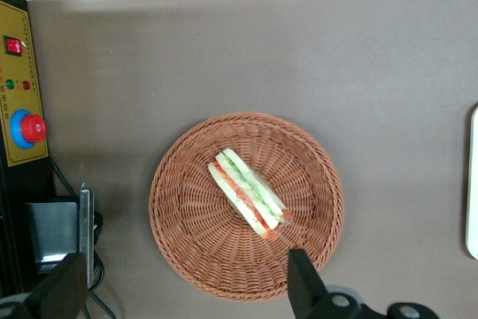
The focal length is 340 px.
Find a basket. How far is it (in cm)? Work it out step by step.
Location: (188, 215)
Endpoints: (166, 259), (325, 151)
Size in pixels = √((325 - 166)² + (259 - 151)²) = 192 px
Real size ≈ 29.2 cm
Depth = focal length · real size / size in pixels = 340 · 29.2 / 192 = 51.7 cm
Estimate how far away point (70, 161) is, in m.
0.573
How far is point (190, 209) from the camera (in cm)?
55.7
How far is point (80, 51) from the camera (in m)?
0.552
